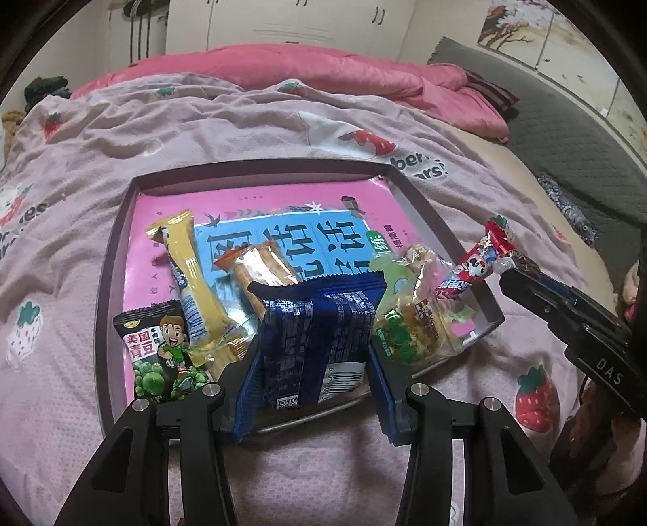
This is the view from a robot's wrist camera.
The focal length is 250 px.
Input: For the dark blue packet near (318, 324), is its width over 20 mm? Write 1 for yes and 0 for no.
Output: 1
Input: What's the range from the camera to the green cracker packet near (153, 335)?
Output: The camera sees the green cracker packet near (153, 335) at a depth of 115 mm.
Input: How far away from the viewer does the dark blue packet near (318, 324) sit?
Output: Relative to the camera, the dark blue packet near (318, 324) sits at a depth of 100 mm.
